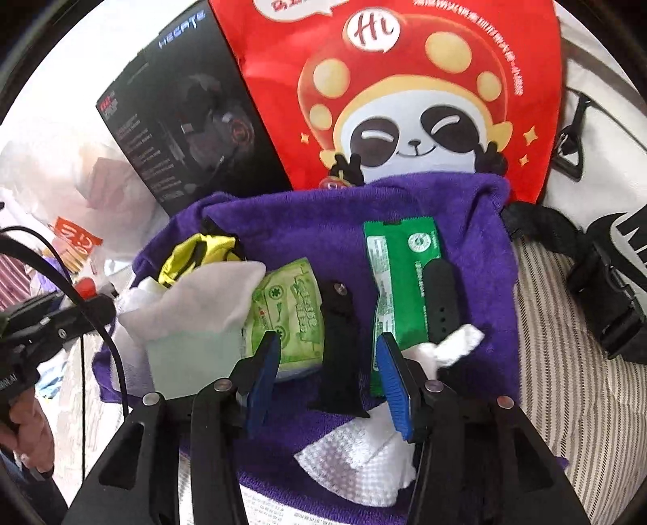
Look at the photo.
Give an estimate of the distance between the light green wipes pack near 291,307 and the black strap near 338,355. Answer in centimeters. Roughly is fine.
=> Best guess: 4 cm.
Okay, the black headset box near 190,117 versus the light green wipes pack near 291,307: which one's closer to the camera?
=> The light green wipes pack is the nearer one.
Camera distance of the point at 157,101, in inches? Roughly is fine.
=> Its depth is about 6 in.
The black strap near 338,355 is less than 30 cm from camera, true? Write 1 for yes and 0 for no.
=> 1
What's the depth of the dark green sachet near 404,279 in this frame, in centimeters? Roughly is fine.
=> Depth: 16 cm.
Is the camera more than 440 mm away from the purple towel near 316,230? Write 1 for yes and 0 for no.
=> 0
